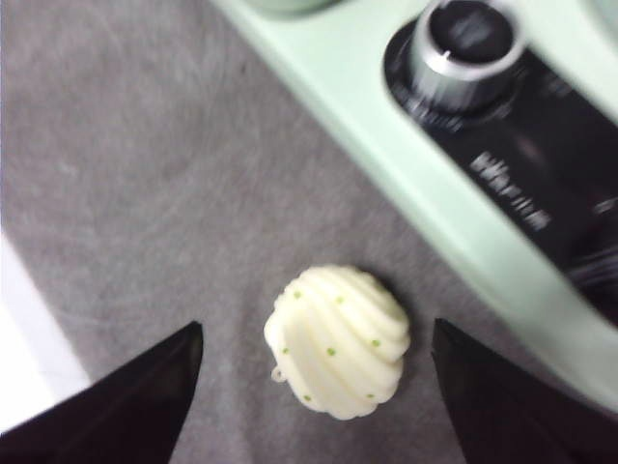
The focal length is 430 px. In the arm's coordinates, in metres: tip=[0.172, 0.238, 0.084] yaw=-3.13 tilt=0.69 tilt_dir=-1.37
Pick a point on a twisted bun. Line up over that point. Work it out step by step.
Twisted bun: pixel (338, 340)
Where the gripper would land: (332, 341)
Offset right in the picture ≈ 0.002 m
Offset up in the picture ≈ 0.000 m
Picture right, in the arm's axes = (cos(yaw), sin(yaw)) = (cos(-3.13), sin(-3.13)) = (-1.000, -0.012)
Picture up, in the arm's axes = (-sin(yaw), cos(yaw)) = (0.012, -1.000)
Move = offset right × picture right + offset up × picture up = 0.002 × (-1.000, -0.012) + 0.000 × (0.012, -1.000) = (-0.002, 0.000) m
Target = tip + move = (0.172, 0.238) + (-0.002, 0.000) = (0.170, 0.238) m
Distance to move = √((-0.002)² + 0.000²) = 0.002 m
Lined up to begin with (within 0.02 m)? 0.002 < 0.02, so yes
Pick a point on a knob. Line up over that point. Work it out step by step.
Knob: pixel (466, 48)
Where the gripper would land: (332, 341)
Offset right in the picture ≈ 0.045 m
Offset up in the picture ≈ 0.083 m
Picture right, in the arm's axes = (cos(yaw), sin(yaw)) = (cos(-3.13), sin(-3.13)) = (-1.000, -0.012)
Picture up, in the arm's axes = (-sin(yaw), cos(yaw)) = (0.012, -1.000)
Move = offset right × picture right + offset up × picture up = 0.045 × (-1.000, -0.012) + 0.083 × (0.012, -1.000) = (-0.044, -0.084) m
Target = tip + move = (0.172, 0.238) + (-0.044, -0.084) = (0.128, 0.154) m
Distance to move = √((-0.044)² + (-0.084)²) = 0.095 m
Lined up to begin with (within 0.02 m)? 0.095 ≥ 0.02, so no
